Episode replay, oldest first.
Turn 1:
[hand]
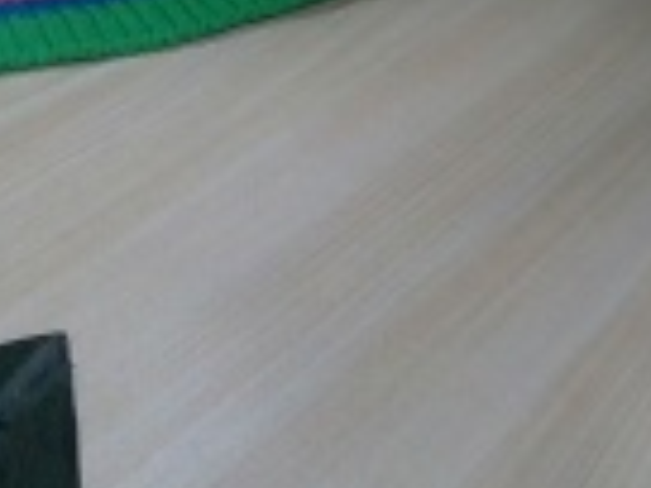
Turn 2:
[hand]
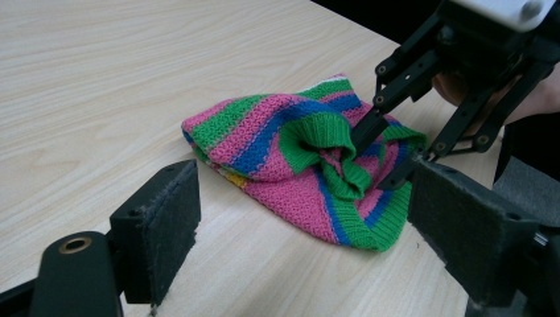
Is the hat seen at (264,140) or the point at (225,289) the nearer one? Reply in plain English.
The point at (225,289) is closer.
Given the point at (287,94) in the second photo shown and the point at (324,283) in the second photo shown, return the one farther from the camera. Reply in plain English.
Probably the point at (287,94) in the second photo shown.
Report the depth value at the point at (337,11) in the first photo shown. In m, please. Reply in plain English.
Maybe 0.271 m.
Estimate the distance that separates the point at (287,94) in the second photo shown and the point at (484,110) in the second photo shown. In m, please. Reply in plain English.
I'd say 0.126 m.
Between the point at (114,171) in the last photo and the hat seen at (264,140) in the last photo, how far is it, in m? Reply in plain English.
I get 0.098 m.
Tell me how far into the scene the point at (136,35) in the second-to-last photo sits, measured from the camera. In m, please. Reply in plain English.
0.246 m, roughly.
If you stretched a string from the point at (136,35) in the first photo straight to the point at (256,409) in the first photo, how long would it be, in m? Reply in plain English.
Somewhere around 0.105 m.
